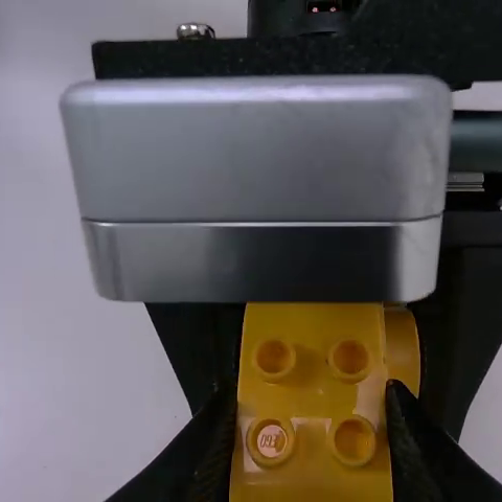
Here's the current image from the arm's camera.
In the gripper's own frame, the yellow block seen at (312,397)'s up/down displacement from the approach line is 10 mm up.
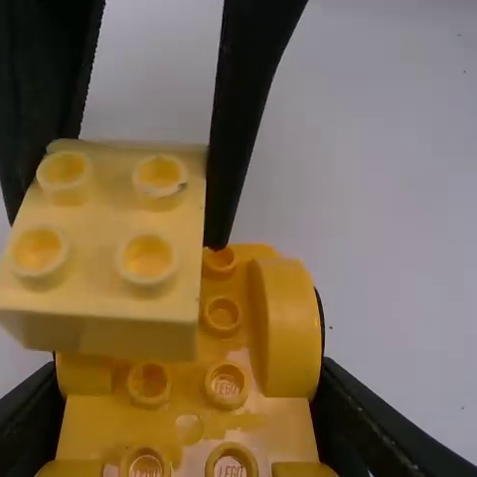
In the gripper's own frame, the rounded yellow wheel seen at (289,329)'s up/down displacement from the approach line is 22 mm up.
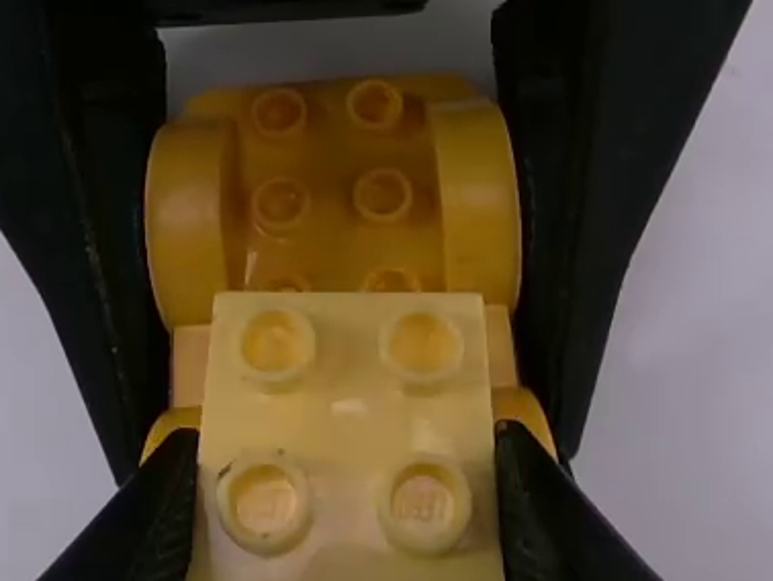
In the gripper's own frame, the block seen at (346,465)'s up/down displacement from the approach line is 9 mm up.
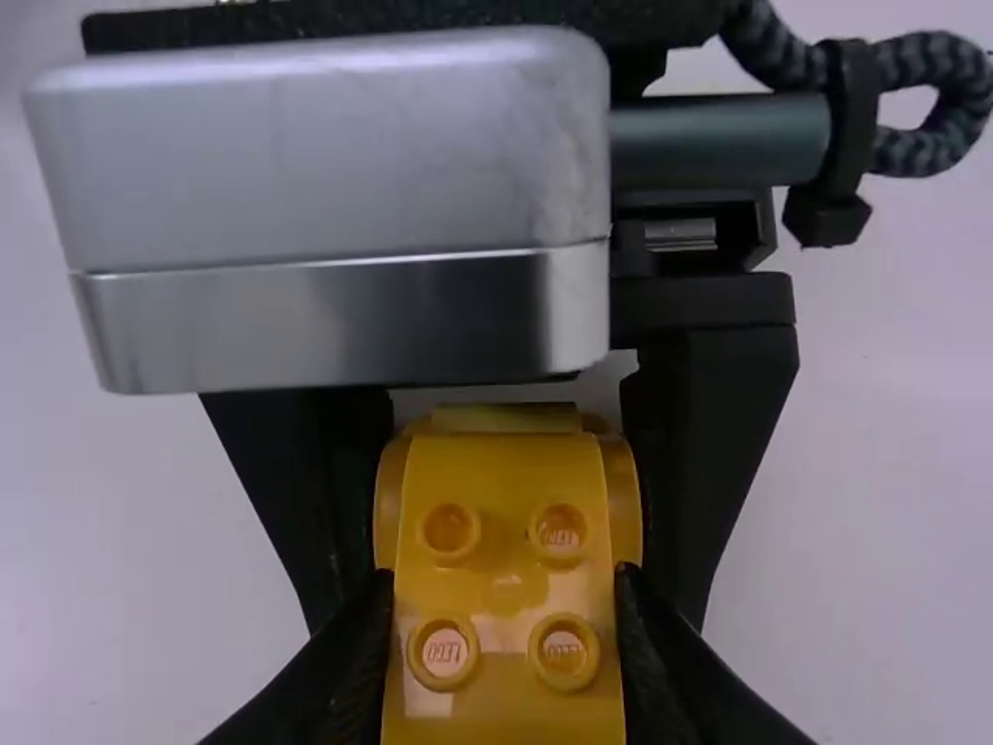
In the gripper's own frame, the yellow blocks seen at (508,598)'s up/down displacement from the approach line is 9 mm up.
